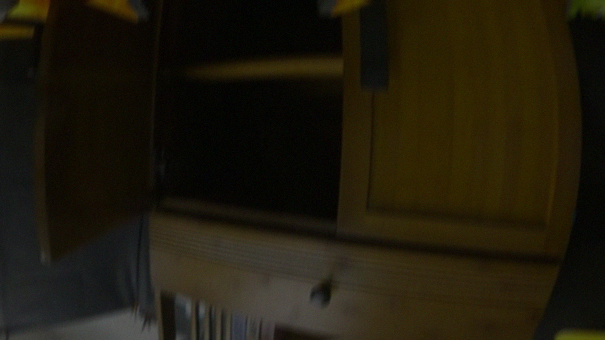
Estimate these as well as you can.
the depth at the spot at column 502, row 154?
14.1 inches.
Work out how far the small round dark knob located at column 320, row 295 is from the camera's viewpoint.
16.4 inches.
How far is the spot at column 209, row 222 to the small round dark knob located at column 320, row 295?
7.4 inches.
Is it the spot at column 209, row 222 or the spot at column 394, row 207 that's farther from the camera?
The spot at column 209, row 222.
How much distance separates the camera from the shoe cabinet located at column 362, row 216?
16.1 inches.
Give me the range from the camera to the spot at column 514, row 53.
13.5 inches.
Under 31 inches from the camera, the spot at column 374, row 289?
Yes.
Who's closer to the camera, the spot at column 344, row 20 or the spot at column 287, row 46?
The spot at column 344, row 20.
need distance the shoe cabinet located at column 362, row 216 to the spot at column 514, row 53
11.2 inches.
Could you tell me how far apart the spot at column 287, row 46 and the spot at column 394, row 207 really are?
24.8 inches.
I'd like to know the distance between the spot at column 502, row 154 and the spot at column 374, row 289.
9.2 inches.
